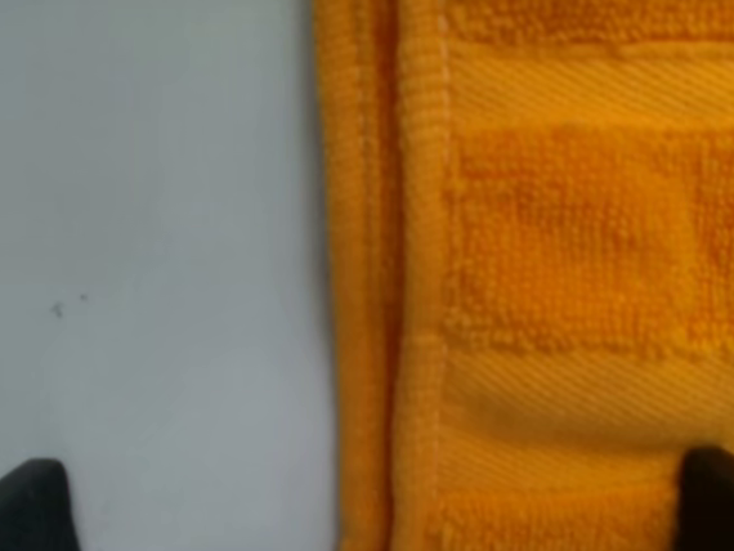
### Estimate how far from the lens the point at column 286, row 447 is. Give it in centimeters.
around 12.1 cm

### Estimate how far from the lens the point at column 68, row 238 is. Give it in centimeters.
around 11.0 cm

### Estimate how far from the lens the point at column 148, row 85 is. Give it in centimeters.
around 10.1 cm

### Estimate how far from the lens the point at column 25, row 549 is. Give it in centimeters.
around 10.2 cm

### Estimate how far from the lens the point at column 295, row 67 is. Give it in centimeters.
around 10.0 cm

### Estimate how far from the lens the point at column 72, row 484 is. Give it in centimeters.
around 12.6 cm

